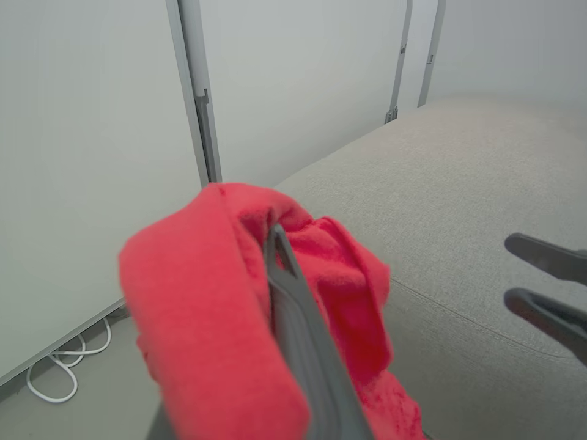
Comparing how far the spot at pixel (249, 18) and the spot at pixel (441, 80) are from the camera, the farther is the spot at pixel (441, 80).
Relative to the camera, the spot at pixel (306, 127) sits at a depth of 1.050 m.
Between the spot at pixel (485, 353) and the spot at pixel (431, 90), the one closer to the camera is the spot at pixel (485, 353).
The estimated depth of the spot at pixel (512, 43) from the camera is 1.132 m.
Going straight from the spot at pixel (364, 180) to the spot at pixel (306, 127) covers 0.545 m.
